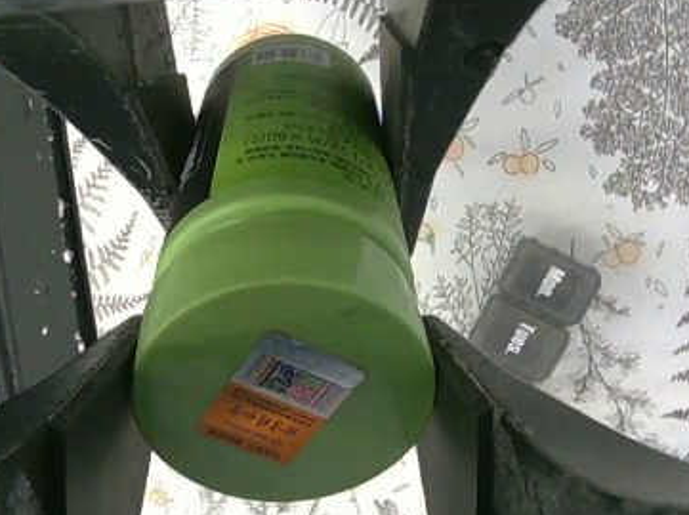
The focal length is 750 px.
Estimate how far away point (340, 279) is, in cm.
11.2
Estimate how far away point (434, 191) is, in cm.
36.1
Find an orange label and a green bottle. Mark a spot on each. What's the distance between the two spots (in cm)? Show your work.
Orange label: at (245, 418), depth ≈ 12.3 cm
Green bottle: at (283, 384), depth ≈ 11.9 cm
Gap across the image ≈ 0.9 cm
Depth gap = 12.3 - 11.9 = 0.4 cm
Total distance = √(gap across the image² + depth gap²) = √(0.9² + 0.4²) = 1.0 cm
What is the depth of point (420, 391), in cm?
12.1
